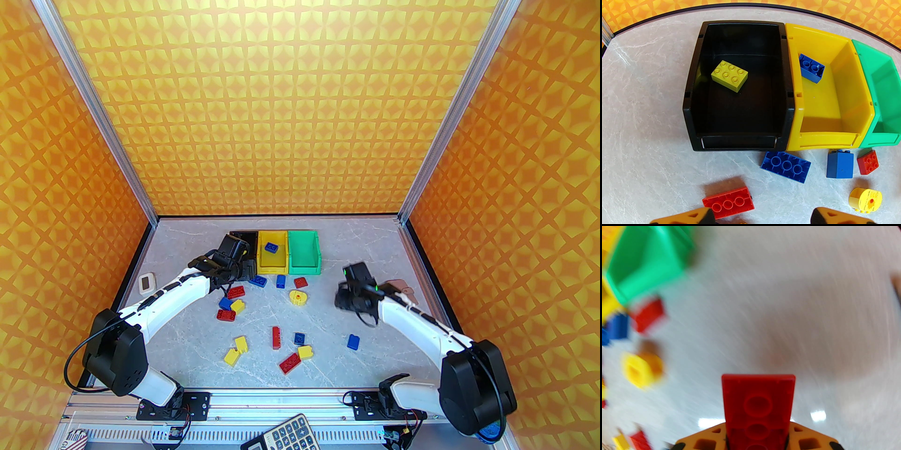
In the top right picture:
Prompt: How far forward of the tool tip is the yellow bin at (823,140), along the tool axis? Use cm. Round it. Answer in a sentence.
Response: The along-axis distance from the fingertips to the yellow bin at (823,140) works out to 11 centimeters.

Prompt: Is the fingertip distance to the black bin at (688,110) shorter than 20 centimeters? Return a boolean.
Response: True

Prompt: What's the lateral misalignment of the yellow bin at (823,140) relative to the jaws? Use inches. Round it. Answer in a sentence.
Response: Measured left/right from the fingertips, the yellow bin at (823,140) sits 4 inches right.

